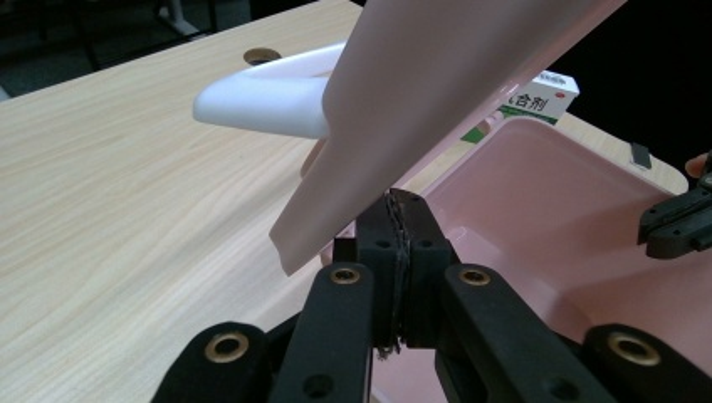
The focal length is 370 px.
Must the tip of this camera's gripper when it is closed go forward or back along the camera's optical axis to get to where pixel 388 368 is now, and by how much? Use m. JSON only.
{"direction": "forward", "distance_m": 0.140}

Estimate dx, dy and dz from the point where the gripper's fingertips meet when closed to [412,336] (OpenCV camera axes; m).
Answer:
(0.003, 0.024, -0.029)

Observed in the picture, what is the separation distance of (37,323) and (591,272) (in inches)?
15.61

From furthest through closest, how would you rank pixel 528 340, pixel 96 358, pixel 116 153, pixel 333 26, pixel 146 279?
pixel 333 26 → pixel 116 153 → pixel 146 279 → pixel 96 358 → pixel 528 340

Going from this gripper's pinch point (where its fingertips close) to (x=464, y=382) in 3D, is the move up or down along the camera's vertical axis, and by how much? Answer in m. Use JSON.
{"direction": "down", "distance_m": 0.027}

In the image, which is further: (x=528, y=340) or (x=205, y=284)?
(x=205, y=284)

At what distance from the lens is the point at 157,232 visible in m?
0.294

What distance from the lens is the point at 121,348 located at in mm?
237

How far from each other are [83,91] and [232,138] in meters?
0.174

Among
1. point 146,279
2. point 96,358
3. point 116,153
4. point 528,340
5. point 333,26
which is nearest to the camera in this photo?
point 528,340

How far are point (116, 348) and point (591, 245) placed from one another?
1.117 feet

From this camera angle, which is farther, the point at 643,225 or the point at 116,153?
the point at 116,153

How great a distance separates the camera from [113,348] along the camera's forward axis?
0.774 ft

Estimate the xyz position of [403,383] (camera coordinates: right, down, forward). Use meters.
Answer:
(0.033, 0.125, 0.249)

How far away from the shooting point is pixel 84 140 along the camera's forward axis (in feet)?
1.128

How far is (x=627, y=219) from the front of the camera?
0.246 metres

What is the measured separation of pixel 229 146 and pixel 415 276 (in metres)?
0.327

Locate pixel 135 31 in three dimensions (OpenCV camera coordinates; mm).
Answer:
(-966, -747, 1581)

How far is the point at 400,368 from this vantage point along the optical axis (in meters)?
0.255

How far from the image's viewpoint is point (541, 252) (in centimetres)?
30.3

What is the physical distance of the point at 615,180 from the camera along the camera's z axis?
23.9 cm

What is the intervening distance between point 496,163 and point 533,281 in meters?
0.115

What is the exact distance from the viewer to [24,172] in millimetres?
311

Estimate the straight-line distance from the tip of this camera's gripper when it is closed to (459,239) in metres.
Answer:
0.235

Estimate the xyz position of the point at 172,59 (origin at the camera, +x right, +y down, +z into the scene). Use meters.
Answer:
(-0.228, -0.176, 0.449)

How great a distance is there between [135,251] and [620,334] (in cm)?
30.9

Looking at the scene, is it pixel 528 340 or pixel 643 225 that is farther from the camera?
pixel 643 225
